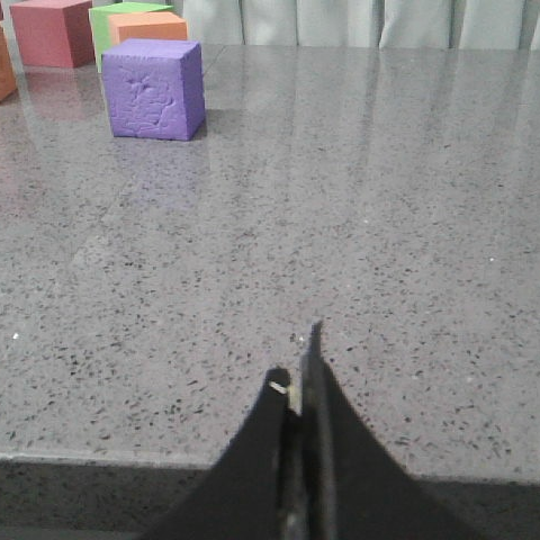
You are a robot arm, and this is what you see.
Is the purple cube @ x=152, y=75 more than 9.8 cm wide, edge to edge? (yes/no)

no

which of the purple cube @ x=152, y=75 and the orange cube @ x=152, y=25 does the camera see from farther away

the orange cube

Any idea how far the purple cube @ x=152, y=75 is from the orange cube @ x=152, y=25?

approx. 116 mm

